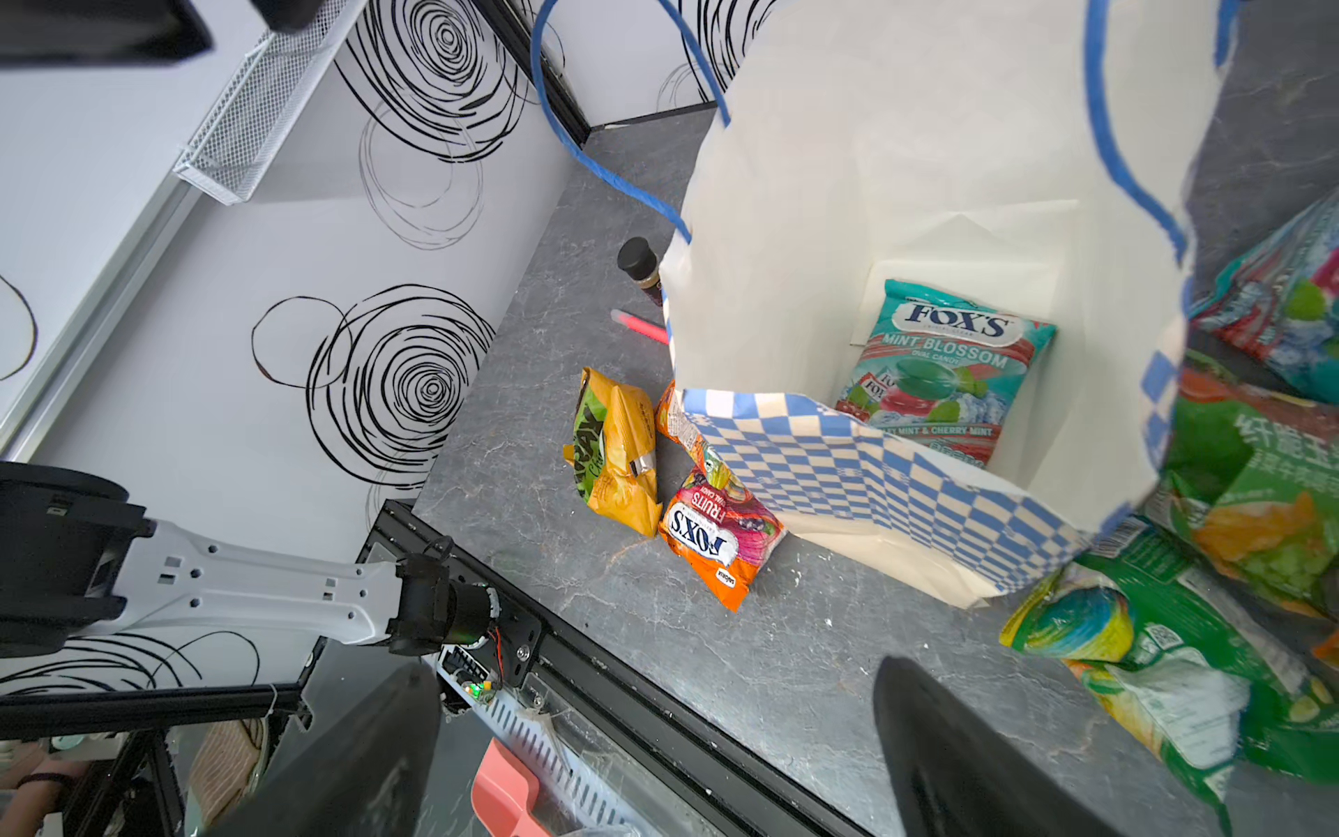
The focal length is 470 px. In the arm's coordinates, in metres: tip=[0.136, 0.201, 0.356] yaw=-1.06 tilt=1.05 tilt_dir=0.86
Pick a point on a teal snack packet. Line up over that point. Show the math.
Teal snack packet: at (950, 353)
Going straight down, the gripper lands at: (882, 678)
Gap right in the picture ≈ 0.106 m
Gap up in the picture ≈ 0.222 m
Picture right, in the arm's axes = (cos(yaw), sin(yaw)) = (cos(-1.06), sin(-1.06)) = (0.489, -0.872)
Picture up, in the arm's axes = (-sin(yaw), cos(yaw)) = (0.872, 0.489)
Move = gap right × picture right + gap up × picture up = 0.106 × (0.489, -0.872) + 0.222 × (0.872, 0.489) = (0.245, 0.016) m
New position = tip + move = (0.136, 0.201) + (0.245, 0.016) = (0.381, 0.217) m
Length of the move = √(0.245² + 0.016²) = 0.246 m
Already lined up (within 0.02 m)? 0.246 ≥ 0.02, so no
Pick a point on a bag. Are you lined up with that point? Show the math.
Bag: at (964, 149)
Going straight down, the gripper lands at: (882, 678)
Gap right in the picture ≈ 0.142 m
Gap up in the picture ≈ 0.314 m
Picture right, in the arm's axes = (cos(yaw), sin(yaw)) = (cos(-1.06), sin(-1.06)) = (0.489, -0.872)
Picture up, in the arm's axes = (-sin(yaw), cos(yaw)) = (0.872, 0.489)
Move = gap right × picture right + gap up × picture up = 0.142 × (0.489, -0.872) + 0.314 × (0.872, 0.489) = (0.343, 0.030) m
New position = tip + move = (0.136, 0.201) + (0.343, 0.030) = (0.479, 0.231) m
Length of the move = √(0.343² + 0.030²) = 0.344 m
Lined up (within 0.02 m)? 0.344 ≥ 0.02, so no
